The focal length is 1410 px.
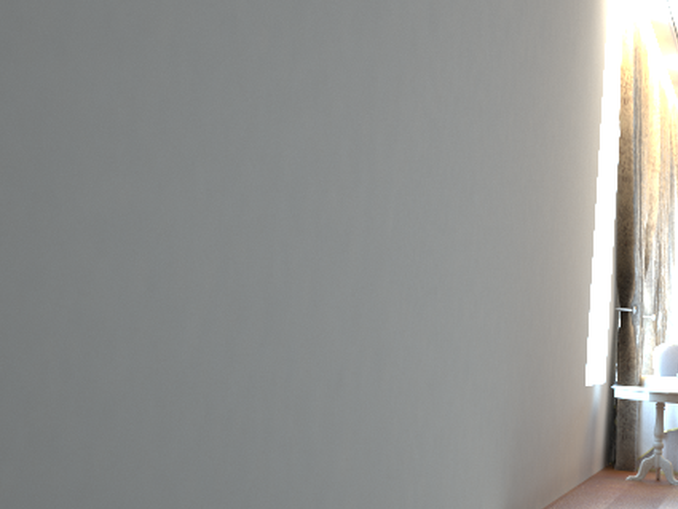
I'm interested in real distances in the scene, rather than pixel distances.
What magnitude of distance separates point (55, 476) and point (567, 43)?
696 cm

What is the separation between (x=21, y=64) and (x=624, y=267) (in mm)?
10733

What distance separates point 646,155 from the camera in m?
13.5

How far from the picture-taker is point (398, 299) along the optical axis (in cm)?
548

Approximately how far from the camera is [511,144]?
7580 millimetres

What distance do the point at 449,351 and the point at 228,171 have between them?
286 cm

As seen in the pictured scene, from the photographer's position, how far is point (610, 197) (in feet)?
41.5

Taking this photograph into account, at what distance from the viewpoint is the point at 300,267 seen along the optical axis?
14.2 ft

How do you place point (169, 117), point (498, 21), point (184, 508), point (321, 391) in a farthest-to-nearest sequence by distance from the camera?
1. point (498, 21)
2. point (321, 391)
3. point (184, 508)
4. point (169, 117)

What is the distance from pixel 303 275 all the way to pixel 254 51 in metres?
0.82

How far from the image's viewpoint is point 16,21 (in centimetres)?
267

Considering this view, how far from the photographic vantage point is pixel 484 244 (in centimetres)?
703

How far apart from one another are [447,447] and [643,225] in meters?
7.18

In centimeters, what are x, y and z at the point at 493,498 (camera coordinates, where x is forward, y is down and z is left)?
(766, 131, -83)

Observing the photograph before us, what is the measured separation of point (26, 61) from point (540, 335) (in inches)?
256

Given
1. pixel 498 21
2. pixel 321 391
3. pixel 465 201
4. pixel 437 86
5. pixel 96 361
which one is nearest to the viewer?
pixel 96 361

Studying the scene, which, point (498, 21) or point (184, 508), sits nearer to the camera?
point (184, 508)

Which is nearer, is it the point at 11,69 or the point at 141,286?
the point at 11,69

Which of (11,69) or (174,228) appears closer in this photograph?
(11,69)

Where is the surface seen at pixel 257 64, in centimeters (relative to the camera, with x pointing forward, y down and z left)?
(388, -52, 22)

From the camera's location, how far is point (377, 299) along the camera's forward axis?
519 centimetres

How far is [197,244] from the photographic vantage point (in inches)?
140

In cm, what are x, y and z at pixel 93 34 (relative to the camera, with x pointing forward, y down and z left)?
(296, -46, 51)
